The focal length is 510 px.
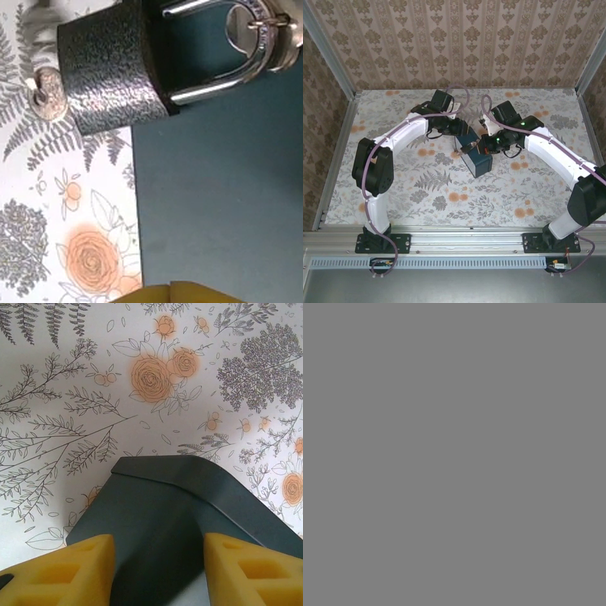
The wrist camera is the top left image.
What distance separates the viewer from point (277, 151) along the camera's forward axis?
0.413 feet

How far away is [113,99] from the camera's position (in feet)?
0.431

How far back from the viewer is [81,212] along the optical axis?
31.2 cm

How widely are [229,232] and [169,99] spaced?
0.126ft

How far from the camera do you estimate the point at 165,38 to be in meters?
0.132

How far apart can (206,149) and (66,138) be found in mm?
189

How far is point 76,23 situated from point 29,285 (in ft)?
0.801

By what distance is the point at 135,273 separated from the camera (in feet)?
0.978

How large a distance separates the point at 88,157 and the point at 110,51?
181 millimetres

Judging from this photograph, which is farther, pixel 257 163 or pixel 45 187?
pixel 45 187

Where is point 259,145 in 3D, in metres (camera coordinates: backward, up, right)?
(-0.128, 0.002, 0.027)

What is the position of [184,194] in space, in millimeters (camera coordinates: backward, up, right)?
(-140, -11, 9)

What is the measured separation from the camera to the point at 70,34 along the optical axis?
0.445ft

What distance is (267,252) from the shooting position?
13.2 cm

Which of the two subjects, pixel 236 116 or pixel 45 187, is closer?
pixel 236 116

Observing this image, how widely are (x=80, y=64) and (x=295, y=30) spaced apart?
0.181 feet

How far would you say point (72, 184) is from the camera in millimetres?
313

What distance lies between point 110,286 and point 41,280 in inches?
2.09

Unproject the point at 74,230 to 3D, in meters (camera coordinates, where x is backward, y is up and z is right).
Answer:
(-0.316, -0.048, -0.047)

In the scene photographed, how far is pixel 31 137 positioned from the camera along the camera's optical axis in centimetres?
32.5
